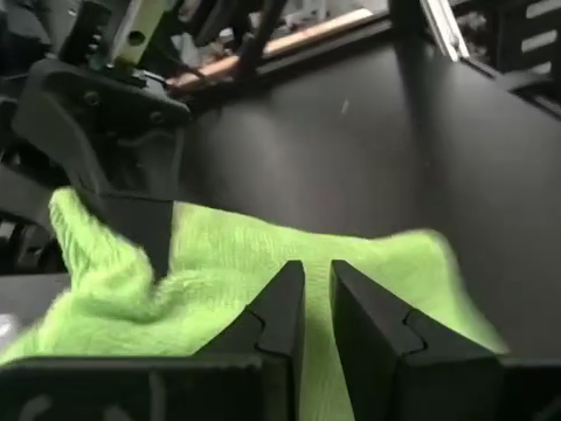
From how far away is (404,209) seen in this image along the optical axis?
271mm

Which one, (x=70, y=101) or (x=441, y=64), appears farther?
(x=441, y=64)

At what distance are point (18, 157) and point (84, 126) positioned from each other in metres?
0.050

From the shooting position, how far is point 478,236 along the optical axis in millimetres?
235

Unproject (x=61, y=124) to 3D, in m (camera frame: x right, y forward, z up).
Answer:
(-0.081, 0.140, 0.032)

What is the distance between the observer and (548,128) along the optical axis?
0.956 ft

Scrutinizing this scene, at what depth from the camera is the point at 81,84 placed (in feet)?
0.464

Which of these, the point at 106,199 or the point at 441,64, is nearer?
the point at 106,199

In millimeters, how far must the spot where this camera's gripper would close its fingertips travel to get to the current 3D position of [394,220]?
172

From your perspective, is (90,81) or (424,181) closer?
(90,81)

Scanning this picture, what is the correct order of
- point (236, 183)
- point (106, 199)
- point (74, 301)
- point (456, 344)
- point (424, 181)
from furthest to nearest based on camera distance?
point (236, 183), point (424, 181), point (106, 199), point (74, 301), point (456, 344)

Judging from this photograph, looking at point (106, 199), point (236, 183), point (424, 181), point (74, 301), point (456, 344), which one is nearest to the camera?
point (456, 344)

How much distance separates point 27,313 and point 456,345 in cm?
33.0

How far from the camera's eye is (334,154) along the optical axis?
1.139ft

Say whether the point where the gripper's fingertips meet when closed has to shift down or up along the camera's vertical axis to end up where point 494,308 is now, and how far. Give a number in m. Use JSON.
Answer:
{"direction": "down", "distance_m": 0.032}

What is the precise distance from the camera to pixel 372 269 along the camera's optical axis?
0.122 meters

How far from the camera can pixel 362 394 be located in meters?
0.077

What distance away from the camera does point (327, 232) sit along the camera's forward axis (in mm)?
277

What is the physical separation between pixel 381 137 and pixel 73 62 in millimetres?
264

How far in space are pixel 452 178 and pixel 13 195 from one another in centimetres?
27.2

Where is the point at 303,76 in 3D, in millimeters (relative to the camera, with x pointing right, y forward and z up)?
(30, 494, 174)

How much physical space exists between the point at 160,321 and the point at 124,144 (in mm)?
79

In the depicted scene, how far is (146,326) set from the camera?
11.3cm

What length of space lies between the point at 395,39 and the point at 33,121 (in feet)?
1.580

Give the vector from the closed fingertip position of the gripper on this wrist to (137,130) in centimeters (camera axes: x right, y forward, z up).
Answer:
(-7.0, 4.8, 5.4)

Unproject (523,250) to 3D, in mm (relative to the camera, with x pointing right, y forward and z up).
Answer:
(142, 219, -24)

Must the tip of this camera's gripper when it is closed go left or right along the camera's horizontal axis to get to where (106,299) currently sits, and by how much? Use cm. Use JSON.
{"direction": "left", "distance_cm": 6.3}
